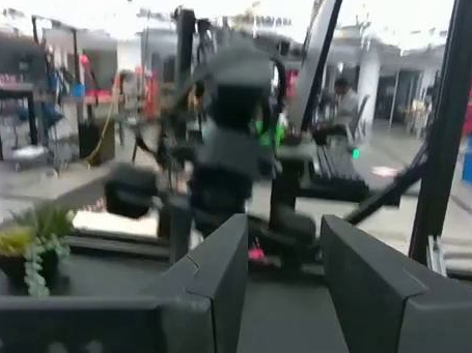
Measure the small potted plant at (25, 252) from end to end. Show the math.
Real size ≈ 13.0 cm
Edges: (12, 281), (49, 205)
Size in the image = √((49 − 12)² + (281 − 205)²) = 85 px
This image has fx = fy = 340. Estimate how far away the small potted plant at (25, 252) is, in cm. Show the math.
Depth = focal length × real size / size in the image = 340 × 13.0 / 85 = 52.0 cm
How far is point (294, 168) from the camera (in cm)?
98.5
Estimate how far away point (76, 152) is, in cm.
417.5
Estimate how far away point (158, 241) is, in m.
0.673
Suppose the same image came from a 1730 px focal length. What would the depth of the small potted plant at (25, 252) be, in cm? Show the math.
Depth = focal length × real size / size in the image = 1730 × 13.0 / 85 = 264.6 cm
